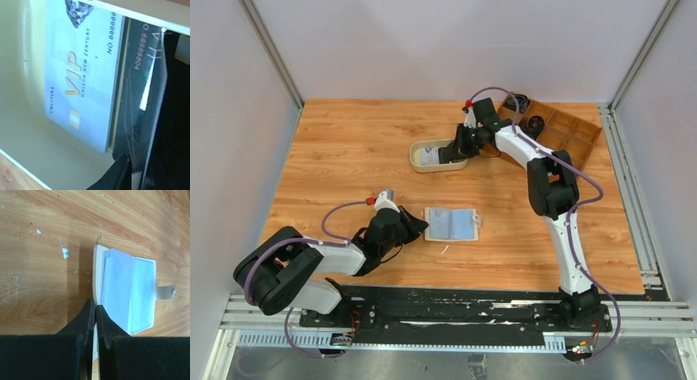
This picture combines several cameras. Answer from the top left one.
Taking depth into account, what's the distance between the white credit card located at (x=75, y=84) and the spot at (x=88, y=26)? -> about 3.5 centimetres
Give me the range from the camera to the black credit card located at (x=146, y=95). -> about 14.1 centimetres
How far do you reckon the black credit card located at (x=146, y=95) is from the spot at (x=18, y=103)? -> about 11.1 centimetres
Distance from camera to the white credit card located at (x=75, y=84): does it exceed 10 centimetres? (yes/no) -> yes
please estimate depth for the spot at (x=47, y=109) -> about 21.7 centimetres
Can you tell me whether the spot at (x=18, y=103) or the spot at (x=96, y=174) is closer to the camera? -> the spot at (x=96, y=174)
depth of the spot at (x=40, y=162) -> about 19.6 centimetres
